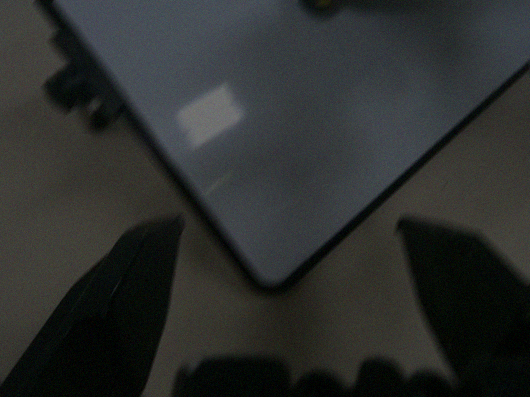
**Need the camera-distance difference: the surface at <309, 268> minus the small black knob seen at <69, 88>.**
2.6cm

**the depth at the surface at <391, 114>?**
15.8cm

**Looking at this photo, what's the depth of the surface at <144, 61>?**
12.7cm

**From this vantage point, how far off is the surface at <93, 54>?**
12.0cm

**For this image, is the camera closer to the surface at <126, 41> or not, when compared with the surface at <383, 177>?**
yep

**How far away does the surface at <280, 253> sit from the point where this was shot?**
13.9cm

